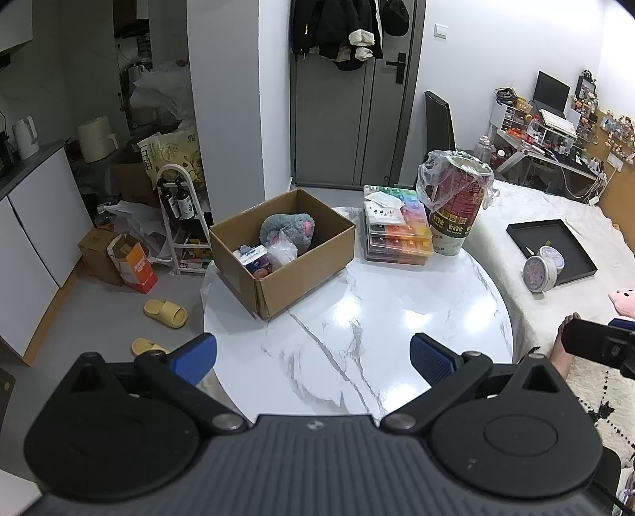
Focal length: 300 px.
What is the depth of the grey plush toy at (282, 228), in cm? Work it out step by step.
Real size ≈ 9.4 cm
Opposite edges: (262, 224), (312, 236)
Apparent size = √((312 − 262)² + (236 − 224)²) = 51 px
Depth = focal length × real size / apparent size = 300 × 9.4 / 51 = 55.3 cm
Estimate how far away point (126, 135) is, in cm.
163.3
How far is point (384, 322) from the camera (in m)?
0.475
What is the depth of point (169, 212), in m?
1.137
